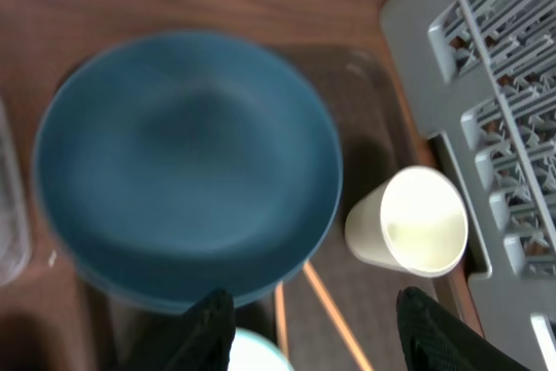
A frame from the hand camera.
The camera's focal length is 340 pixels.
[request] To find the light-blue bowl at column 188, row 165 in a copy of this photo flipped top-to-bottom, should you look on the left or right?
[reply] left
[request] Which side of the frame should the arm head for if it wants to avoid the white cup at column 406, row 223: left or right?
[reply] left
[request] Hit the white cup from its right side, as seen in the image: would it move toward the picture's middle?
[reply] yes
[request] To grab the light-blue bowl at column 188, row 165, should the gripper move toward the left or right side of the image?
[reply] left
